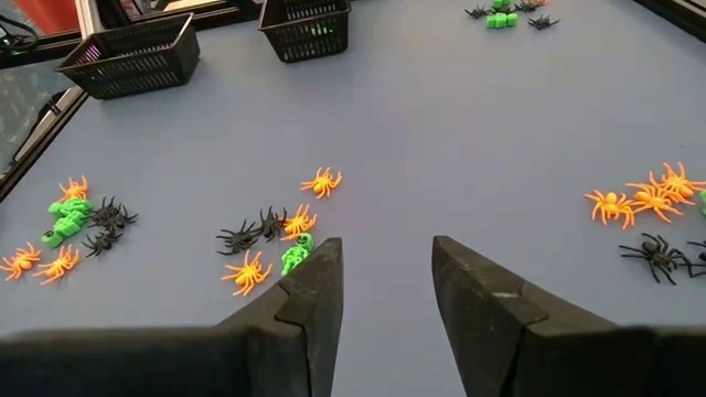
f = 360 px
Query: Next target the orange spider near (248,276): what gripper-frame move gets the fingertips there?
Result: 8.2 cm left, then 8.2 cm down, then 11.7 cm forward
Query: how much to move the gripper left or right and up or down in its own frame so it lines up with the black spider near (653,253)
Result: 17.2 cm right, then 5.1 cm down
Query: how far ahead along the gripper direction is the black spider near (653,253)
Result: 9.5 cm
